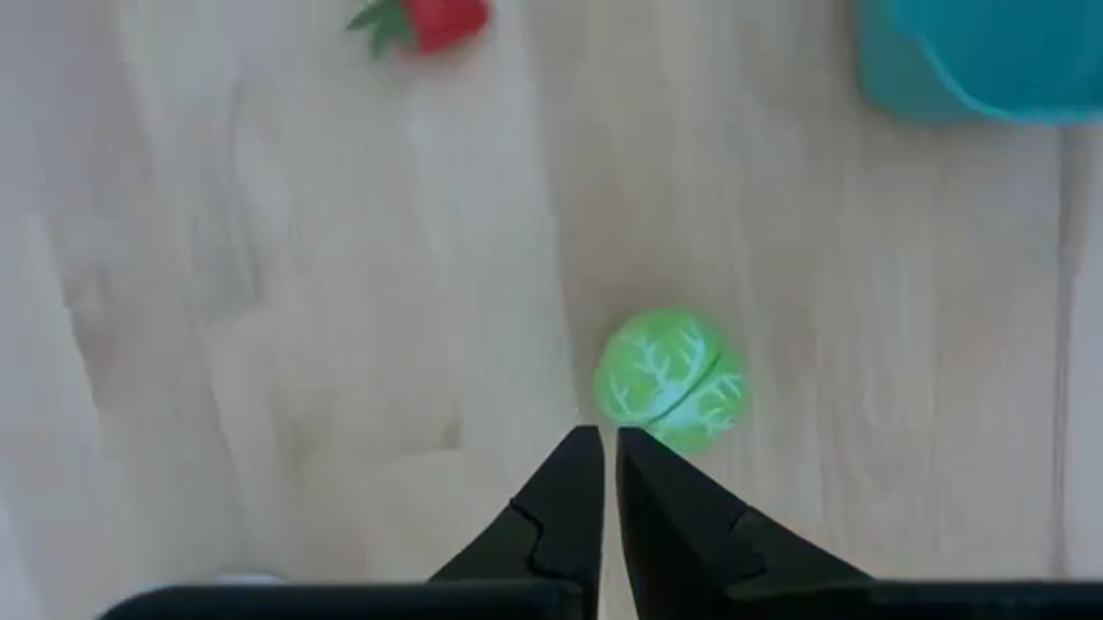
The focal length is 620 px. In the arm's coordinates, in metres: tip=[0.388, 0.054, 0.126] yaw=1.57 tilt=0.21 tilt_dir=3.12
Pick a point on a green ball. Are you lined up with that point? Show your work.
Green ball: at (670, 377)
Going straight down, the gripper lands at: (584, 353)
Gap right in the image ≈ 0.025 m
Gap up in the image ≈ -0.002 m
Image right, in the arm's axes = (cos(yaw), sin(yaw)) = (cos(1.57), sin(1.57)) = (0.001, 1.000)
Image up, in the arm's axes = (-sin(yaw), cos(yaw)) = (-1.000, 0.001)
Move = gap right × image right + gap up × image up = 0.025 × (0.001, 1.000) + (-0.002) × (-1.000, 0.001) = (0.002, 0.025) m
Goal = tip + move = (0.388, 0.054) + (0.002, 0.025) = (0.390, 0.079) m
Distance to move = √(0.002² + 0.025²) = 0.025 m
Lined up (within 0.02 m)? 0.025 ≥ 0.02, so no
